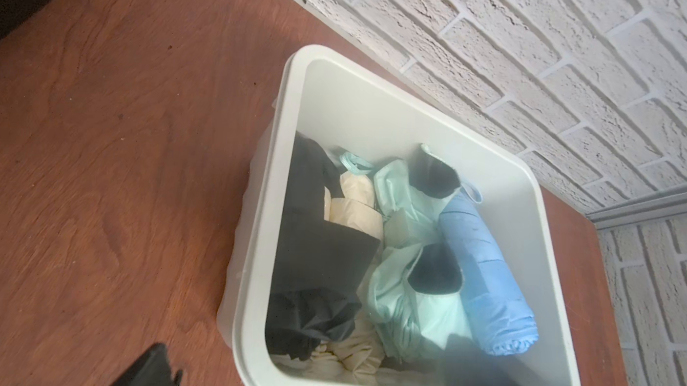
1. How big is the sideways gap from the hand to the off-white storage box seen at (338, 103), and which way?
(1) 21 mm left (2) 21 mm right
(2) 21 mm right
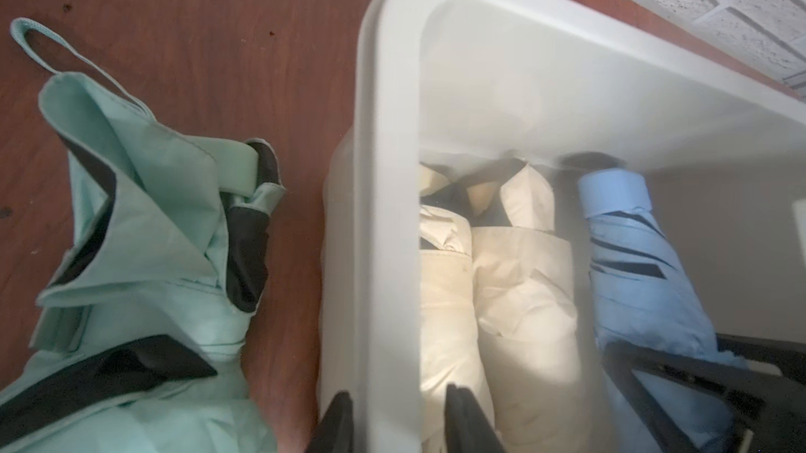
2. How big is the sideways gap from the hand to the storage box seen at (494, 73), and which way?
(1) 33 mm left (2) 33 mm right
(2) 33 mm right
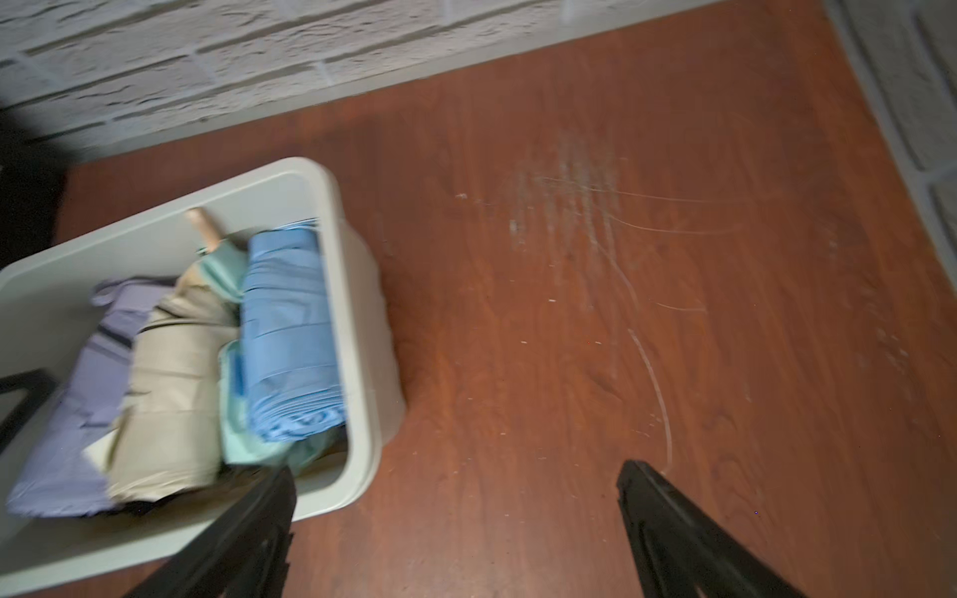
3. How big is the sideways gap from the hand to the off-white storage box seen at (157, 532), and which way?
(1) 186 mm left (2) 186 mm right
(1) 186 mm left
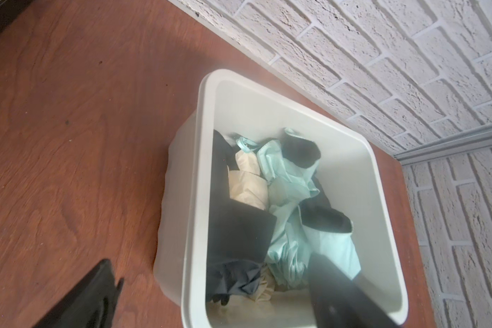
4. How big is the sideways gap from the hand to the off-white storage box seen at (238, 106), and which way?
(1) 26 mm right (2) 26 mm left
(1) 26 mm right
